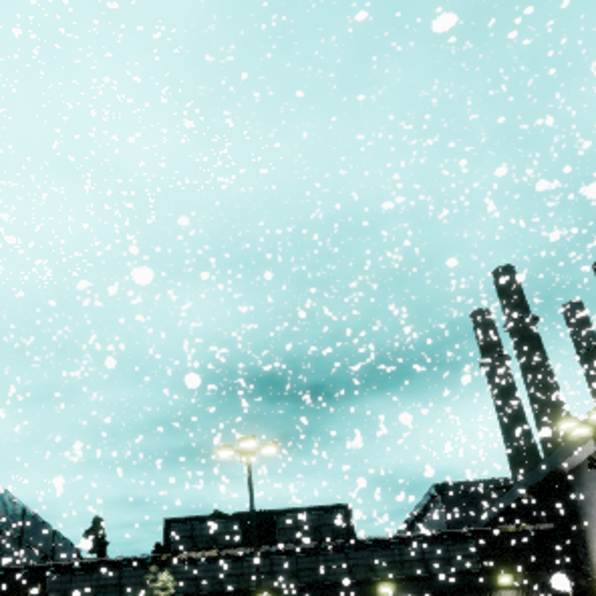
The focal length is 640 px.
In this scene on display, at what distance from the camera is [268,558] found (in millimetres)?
32616

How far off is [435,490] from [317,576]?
25.0 meters

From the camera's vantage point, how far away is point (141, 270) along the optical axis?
9.21ft

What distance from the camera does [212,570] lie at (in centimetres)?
3211

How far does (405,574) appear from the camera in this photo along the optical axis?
3262 centimetres

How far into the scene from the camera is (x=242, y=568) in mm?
32274

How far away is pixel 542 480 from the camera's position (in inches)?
1393

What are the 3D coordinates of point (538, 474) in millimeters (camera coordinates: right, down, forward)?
(12656, 9665, 35563)

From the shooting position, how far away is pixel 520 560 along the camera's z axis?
109 feet

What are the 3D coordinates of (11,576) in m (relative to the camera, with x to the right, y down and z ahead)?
(-14.87, 14.50, 31.19)

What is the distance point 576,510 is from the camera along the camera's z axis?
33.8 meters

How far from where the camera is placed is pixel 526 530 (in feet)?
112

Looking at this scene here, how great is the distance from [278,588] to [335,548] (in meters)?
3.53

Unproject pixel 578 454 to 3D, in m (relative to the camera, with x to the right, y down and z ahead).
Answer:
(13.18, 7.65, 31.91)
